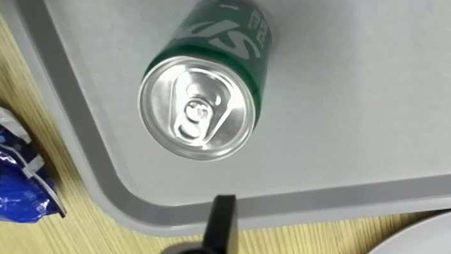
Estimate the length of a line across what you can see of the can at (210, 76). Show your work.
True size ≈ 5.2 cm
Endpoints: (147, 66), (263, 86)
Apparent size = √((263 − 147)² + (86 − 66)²) = 118 px
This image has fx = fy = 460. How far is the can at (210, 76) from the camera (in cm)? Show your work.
Depth = focal length × true size ÷ apparent size = 460 × 5.2 ÷ 118 = 20.3 cm
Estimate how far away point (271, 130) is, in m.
0.333
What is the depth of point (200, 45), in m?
0.204
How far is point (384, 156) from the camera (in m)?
0.338
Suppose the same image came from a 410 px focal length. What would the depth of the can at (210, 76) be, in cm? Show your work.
Depth = focal length × true size ÷ apparent size = 410 × 5.2 ÷ 118 = 18.1 cm
